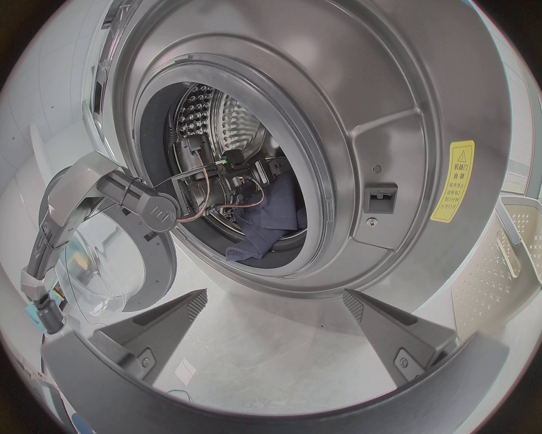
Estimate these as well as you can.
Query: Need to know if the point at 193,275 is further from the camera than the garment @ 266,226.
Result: yes
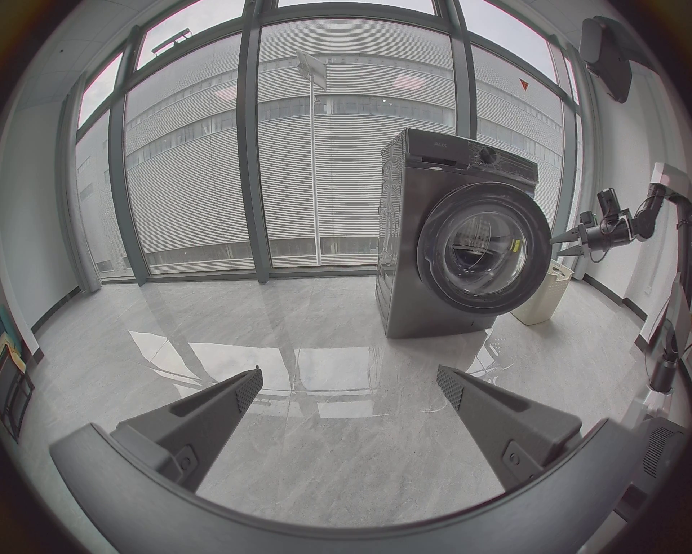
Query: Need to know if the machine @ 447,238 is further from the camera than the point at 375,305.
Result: no
